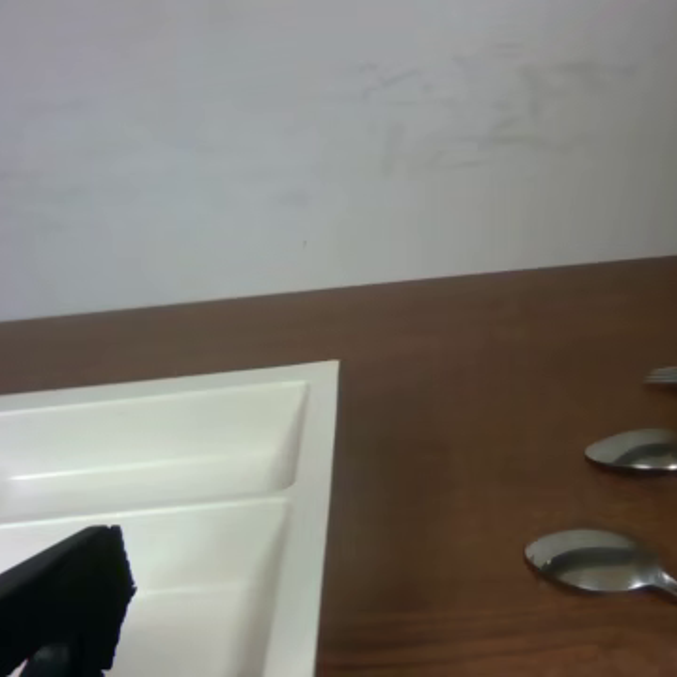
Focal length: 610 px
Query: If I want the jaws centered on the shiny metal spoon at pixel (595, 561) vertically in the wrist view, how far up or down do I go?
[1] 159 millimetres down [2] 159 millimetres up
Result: 1
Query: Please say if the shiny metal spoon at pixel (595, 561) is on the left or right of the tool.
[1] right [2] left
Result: 1
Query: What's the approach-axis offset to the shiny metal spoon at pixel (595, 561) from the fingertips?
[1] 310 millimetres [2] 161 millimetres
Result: 2
